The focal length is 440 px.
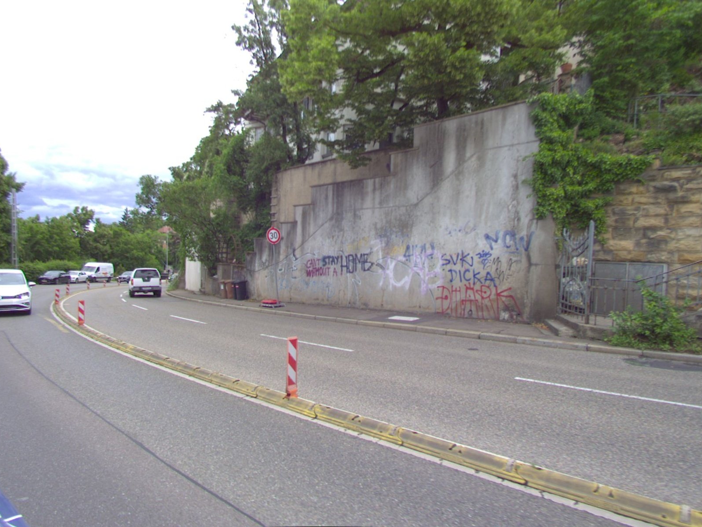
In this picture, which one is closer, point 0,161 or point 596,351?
point 596,351

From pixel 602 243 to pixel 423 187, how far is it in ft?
15.5

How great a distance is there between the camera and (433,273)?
12674 mm

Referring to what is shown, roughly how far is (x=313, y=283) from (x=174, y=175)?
34.4 metres

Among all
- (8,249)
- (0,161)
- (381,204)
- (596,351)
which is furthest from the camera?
(8,249)

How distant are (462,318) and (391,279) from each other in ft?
8.95

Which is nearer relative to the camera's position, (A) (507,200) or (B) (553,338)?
(B) (553,338)

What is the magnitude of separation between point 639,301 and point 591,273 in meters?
1.85

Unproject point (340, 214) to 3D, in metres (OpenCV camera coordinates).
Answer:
(-0.38, -1.67, 15.51)

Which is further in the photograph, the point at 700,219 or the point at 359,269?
the point at 359,269

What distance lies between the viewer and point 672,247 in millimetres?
9955

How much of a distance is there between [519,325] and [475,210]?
3052 millimetres

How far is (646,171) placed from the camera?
33.9ft

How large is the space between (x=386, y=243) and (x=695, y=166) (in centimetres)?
759

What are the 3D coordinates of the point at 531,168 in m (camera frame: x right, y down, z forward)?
(4.25, -2.18, 10.64)

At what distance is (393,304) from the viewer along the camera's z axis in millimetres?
13722

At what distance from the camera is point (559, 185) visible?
1045 centimetres

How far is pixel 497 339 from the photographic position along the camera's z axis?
31.8ft

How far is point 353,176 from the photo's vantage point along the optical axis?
17.6 m

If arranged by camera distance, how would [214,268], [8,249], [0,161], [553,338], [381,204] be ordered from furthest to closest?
[8,249], [0,161], [214,268], [381,204], [553,338]

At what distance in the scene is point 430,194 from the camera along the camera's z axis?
12739 mm

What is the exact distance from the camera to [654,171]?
1020 centimetres

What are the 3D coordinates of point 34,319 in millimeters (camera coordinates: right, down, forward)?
(-10604, 1807, 14032)
